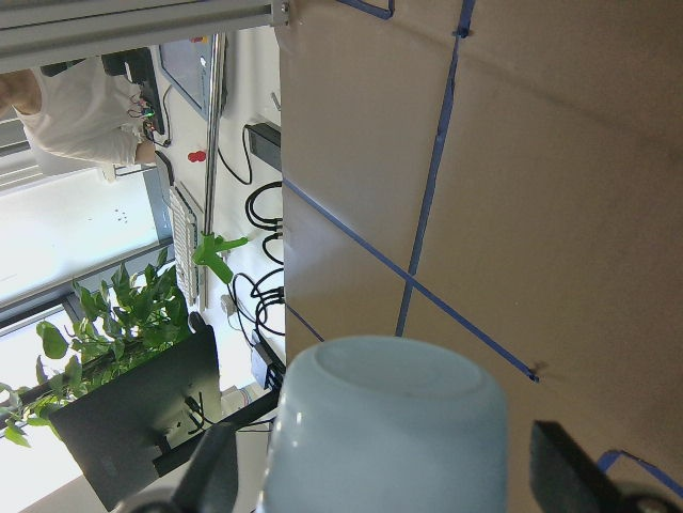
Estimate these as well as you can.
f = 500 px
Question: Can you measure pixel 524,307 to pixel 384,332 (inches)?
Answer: The distance is about 8.8 in.

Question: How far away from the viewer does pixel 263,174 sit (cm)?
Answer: About 85.9 cm.

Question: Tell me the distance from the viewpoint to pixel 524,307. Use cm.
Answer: I'd estimate 42.8 cm.

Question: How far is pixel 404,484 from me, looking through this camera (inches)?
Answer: Roughly 4.7 in.

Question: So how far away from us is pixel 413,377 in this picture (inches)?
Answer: Maybe 5.8 in.

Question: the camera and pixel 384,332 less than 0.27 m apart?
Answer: No

